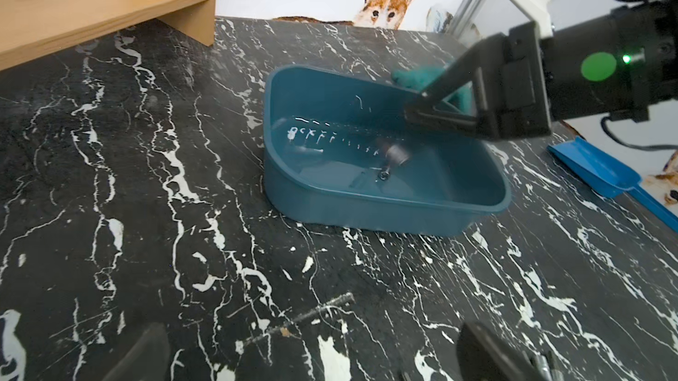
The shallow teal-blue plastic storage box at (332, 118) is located 300mm from the end effector's fingertips.
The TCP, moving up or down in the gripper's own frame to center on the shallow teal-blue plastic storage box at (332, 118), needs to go 36mm down.
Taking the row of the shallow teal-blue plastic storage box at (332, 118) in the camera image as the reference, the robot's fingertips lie below it.
